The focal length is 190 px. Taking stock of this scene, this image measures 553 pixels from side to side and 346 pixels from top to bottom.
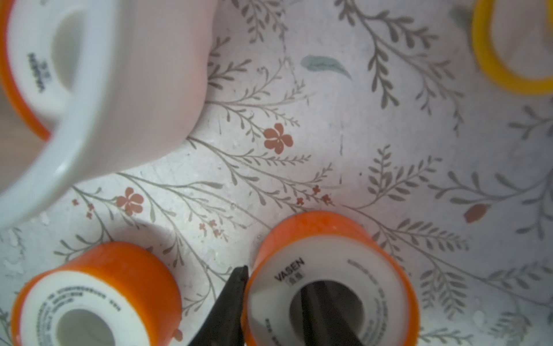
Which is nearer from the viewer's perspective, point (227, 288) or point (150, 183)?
point (227, 288)

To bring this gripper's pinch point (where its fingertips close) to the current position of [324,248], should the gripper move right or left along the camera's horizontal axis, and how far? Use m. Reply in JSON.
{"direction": "right", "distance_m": 0.018}

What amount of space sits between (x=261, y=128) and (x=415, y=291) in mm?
114

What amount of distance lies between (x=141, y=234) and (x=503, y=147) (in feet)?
0.62

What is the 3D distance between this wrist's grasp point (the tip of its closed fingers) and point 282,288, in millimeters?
23

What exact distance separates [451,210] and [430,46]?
7.4 cm

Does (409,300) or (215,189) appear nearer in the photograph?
(409,300)

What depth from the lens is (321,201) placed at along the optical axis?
0.10 meters

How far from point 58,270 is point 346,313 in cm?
13.1

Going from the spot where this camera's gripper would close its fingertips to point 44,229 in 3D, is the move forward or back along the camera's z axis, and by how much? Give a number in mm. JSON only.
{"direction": "forward", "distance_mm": 20}

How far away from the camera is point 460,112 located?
3.57 inches

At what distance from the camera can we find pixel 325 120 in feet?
0.31

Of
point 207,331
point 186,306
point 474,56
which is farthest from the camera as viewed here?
point 186,306

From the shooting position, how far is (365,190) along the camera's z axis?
0.10m

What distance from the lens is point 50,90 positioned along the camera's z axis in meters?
0.07

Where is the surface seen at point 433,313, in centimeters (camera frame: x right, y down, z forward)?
(8.5, 7.2, 10.3)

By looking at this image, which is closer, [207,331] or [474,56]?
[207,331]

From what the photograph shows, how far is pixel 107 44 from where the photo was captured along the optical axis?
0.103 feet

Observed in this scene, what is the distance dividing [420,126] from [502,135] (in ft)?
0.12

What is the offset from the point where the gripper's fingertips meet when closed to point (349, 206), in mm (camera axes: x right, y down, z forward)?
(38, -33, 4)

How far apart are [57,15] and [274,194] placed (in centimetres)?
10.9

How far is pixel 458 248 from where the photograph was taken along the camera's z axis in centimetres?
9.8

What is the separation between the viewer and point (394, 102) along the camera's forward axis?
0.09 metres

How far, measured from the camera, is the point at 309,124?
9.6 centimetres

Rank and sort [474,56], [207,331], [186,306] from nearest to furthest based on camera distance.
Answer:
1. [207,331]
2. [474,56]
3. [186,306]

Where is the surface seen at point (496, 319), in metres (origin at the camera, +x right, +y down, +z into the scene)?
(0.116, 0.073, 0.101)

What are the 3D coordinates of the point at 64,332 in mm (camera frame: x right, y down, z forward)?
(-104, 75, 96)
